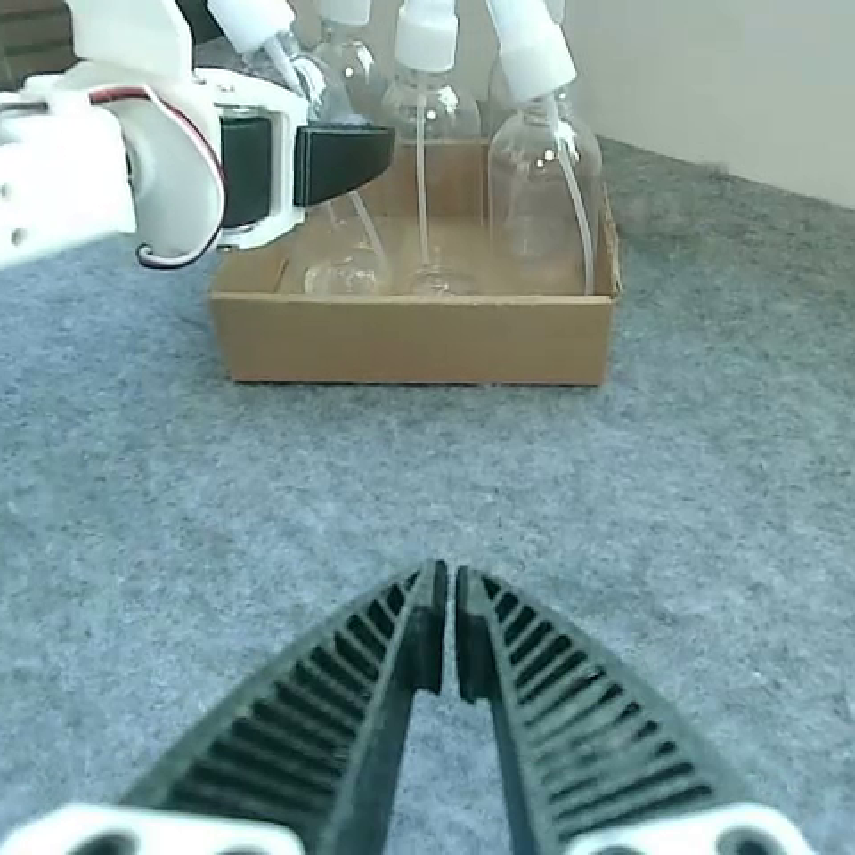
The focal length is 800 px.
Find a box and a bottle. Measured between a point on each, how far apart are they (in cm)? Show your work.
Box: pixel (284, 333), depth ≈ 30.4 cm
Bottle: pixel (545, 159), depth ≈ 28.1 cm
Gap in the image plane ≈ 11.4 cm
Depth gap = 30.4 - 28.1 = 2.3 cm
Straight-line distance = √(gap in the image plane² + depth gap²) = √(11.4² + 2.3²) = 11.6 cm
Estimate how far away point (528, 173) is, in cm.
28.4
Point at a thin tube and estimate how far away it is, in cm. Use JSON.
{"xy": [549, 102], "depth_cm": 27.0}
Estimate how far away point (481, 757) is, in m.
0.207
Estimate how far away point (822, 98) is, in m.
0.423
